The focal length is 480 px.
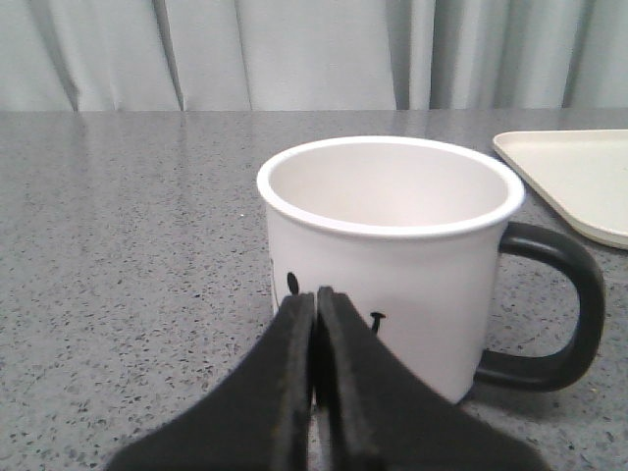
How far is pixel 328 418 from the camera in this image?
0.090m

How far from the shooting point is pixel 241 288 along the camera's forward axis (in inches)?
10.41

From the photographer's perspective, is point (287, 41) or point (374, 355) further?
point (287, 41)

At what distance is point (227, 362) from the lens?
0.699 feet

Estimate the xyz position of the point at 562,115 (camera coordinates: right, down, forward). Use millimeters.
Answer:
(301, -120, 590)

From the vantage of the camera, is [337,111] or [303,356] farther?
[337,111]

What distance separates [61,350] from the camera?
222 mm

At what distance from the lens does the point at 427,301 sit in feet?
0.493

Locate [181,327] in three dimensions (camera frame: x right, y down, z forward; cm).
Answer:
(-6.5, 5.5, 23.6)

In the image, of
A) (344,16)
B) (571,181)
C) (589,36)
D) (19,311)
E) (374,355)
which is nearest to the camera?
(374,355)

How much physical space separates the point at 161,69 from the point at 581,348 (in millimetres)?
568

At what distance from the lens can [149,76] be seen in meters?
0.607

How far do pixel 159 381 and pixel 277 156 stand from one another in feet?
0.350

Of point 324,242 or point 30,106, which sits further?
point 30,106

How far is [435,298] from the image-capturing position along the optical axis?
15.1cm

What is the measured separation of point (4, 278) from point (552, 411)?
0.287m

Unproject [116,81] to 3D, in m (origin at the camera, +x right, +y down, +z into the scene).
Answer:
(-0.251, -0.166, 0.612)

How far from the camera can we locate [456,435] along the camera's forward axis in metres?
0.062

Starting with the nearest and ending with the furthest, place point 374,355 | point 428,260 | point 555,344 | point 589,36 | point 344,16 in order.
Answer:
point 374,355
point 428,260
point 555,344
point 344,16
point 589,36

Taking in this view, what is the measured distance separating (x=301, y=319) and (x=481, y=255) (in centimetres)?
7.2

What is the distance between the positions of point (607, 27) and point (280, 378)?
2.308 ft

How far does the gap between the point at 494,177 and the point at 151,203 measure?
0.270 m

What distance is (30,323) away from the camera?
0.240 metres
